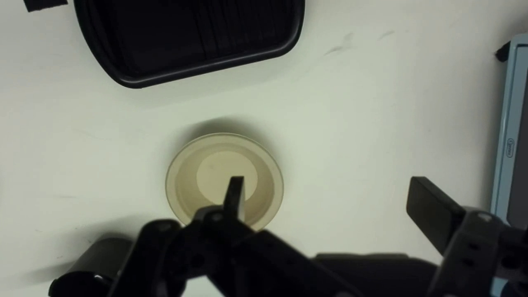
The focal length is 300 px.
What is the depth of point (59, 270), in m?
0.483
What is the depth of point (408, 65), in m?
0.400
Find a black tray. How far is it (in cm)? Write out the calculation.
Location: (160, 41)
Endpoints: (87, 44), (295, 44)
Apparent size = 295 - 87 = 208 px
True size ≈ 24.4 cm
Depth = focal length · true size / apparent size = 300 · 24.4 / 208 = 35.2 cm
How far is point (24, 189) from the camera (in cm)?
43.8
